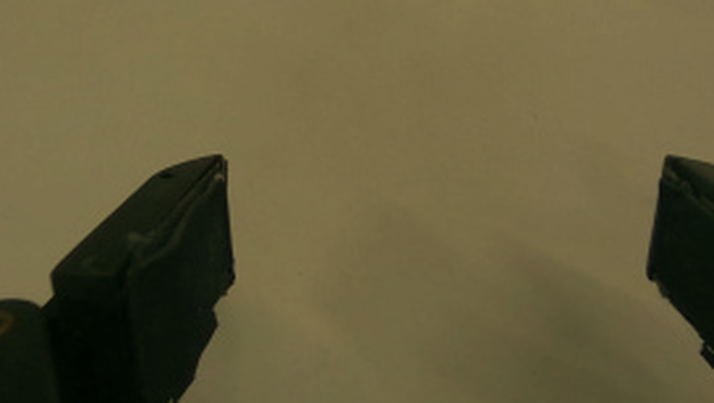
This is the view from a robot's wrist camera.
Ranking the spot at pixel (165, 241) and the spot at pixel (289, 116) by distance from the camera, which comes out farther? The spot at pixel (289, 116), I'd say.
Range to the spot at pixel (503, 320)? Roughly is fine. 12 centimetres from the camera.
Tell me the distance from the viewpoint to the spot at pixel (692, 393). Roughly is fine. The spot at pixel (692, 393) sits about 11 centimetres away.
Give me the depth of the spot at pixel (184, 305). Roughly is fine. Around 8 centimetres.
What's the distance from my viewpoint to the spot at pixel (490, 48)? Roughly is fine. Depth: 15 centimetres.
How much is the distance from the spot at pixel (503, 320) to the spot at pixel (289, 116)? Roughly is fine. Close to 7 centimetres.
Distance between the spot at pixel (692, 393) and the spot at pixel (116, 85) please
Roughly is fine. It comes to 16 centimetres.
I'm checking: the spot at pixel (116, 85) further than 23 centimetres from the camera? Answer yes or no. No.
